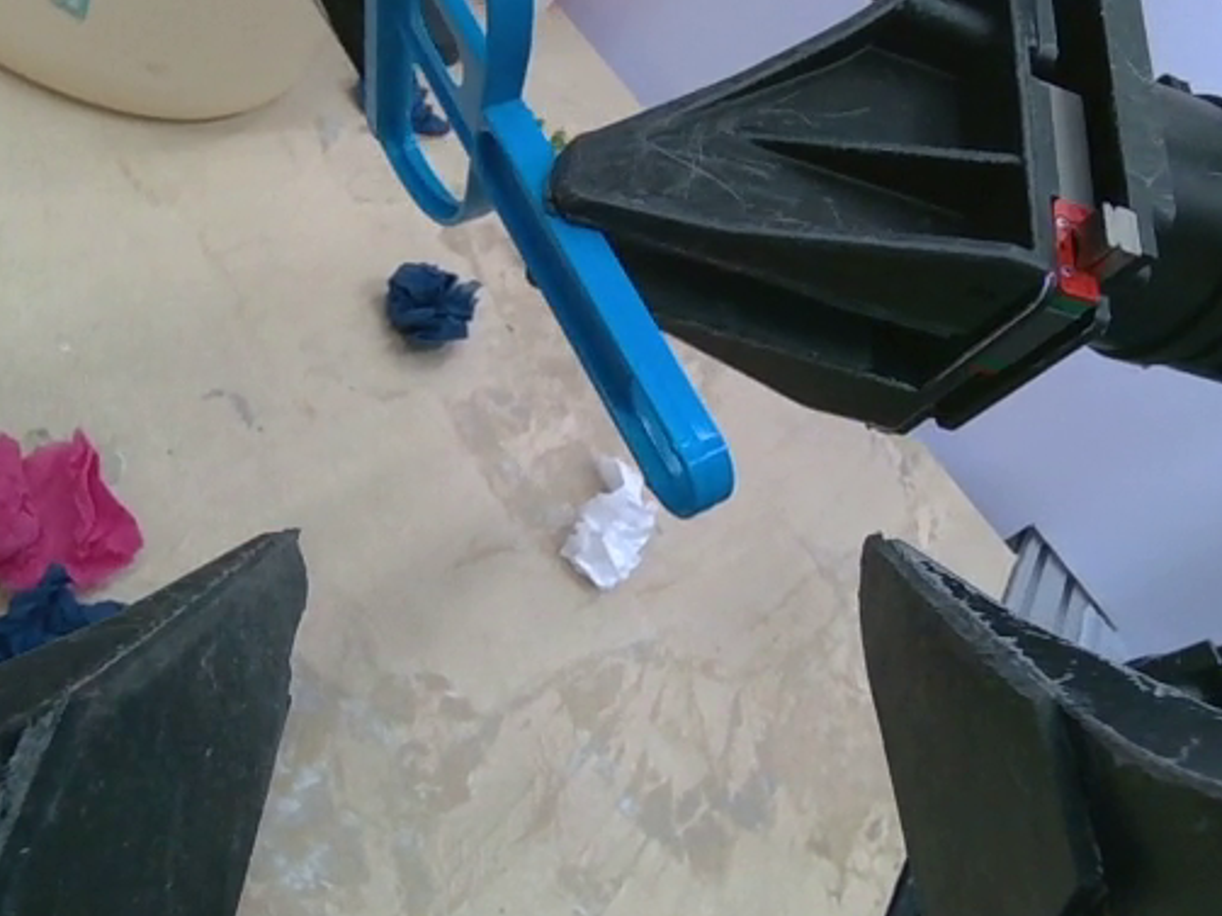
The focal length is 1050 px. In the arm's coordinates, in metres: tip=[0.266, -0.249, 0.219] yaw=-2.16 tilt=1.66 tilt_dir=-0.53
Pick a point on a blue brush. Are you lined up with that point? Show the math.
Blue brush: pixel (593, 300)
Going straight down, the gripper lands: below the image
Error right in the image ~ -0.009 m
Error up in the image ~ 0.040 m
Image right, in the arm's axes = (cos(yaw), sin(yaw)) = (cos(-2.16), sin(-2.16)) = (-0.556, -0.831)
Image up, in the arm's axes = (-sin(yaw), cos(yaw)) = (0.831, -0.556)
Move = error right * image right + error up * image up = -0.009 * (-0.556, -0.831) + 0.040 * (0.831, -0.556) = (0.038, -0.015) m
New position = tip + move = (0.266, -0.249) + (0.038, -0.015) = (0.304, -0.264) m
Length of the move = sqrt(0.038**2 + (-0.015)**2) = 0.041 m
Lined up (within 0.02 m)? 0.041 >= 0.02, so no
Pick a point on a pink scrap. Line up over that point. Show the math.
Pink scrap: pixel (64, 523)
Going straight down, the gripper lands: below the image
Error right in the image ~ -0.057 m
Error up in the image ~ 0.111 m
Image right, in the arm's axes = (cos(yaw), sin(yaw)) = (cos(-2.16), sin(-2.16)) = (-0.556, -0.831)
Image up, in the arm's axes = (-sin(yaw), cos(yaw)) = (0.831, -0.556)
Move = error right * image right + error up * image up = -0.057 * (-0.556, -0.831) + 0.111 * (0.831, -0.556) = (0.124, -0.014) m
New position = tip + move = (0.266, -0.249) + (0.124, -0.014) = (0.390, -0.263) m
Length of the move = sqrt(0.124**2 + (-0.014)**2) = 0.125 m
Lined up before the move (within 0.02 m)? 0.125 >= 0.02, so no
